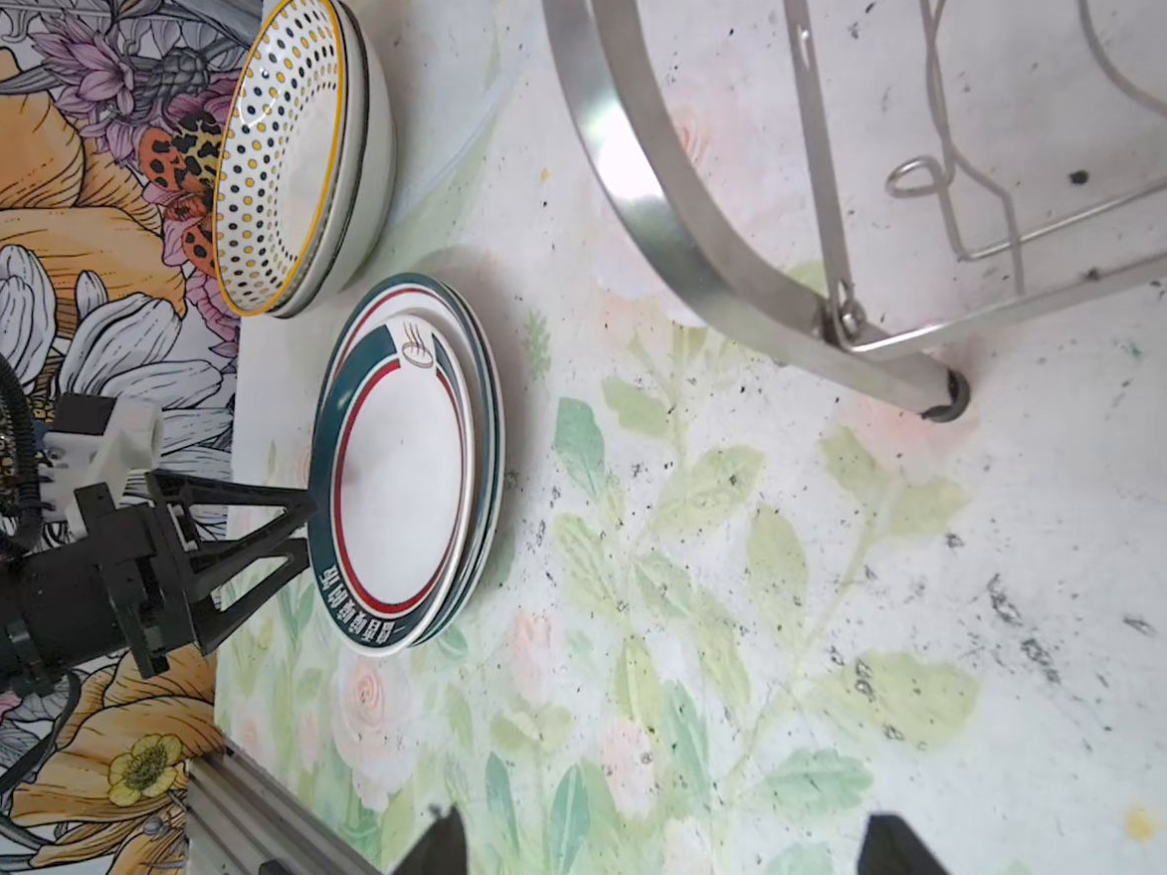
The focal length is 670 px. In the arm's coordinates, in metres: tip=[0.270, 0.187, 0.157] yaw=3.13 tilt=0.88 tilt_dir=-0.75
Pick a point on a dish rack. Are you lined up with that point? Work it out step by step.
Dish rack: at (626, 180)
Spot straight below the gripper: (974, 676)
Offset right in the image: about -0.013 m
Offset up in the image: about 0.099 m
Image right, in the arm's axes = (cos(yaw), sin(yaw)) = (cos(3.13), sin(3.13)) = (-1.000, 0.012)
Image up, in the arm's axes = (-sin(yaw), cos(yaw)) = (-0.012, -1.000)
Move = offset right * image right + offset up * image up = -0.013 * (-1.000, 0.012) + 0.099 * (-0.012, -1.000) = (0.012, -0.099) m
Goal = tip + move = (0.270, 0.187) + (0.012, -0.099) = (0.282, 0.088) m
Distance to move = sqrt(0.012^2 + (-0.099)^2) = 0.100 m
Lined up (within 0.02 m)? 0.100 >= 0.02, so no
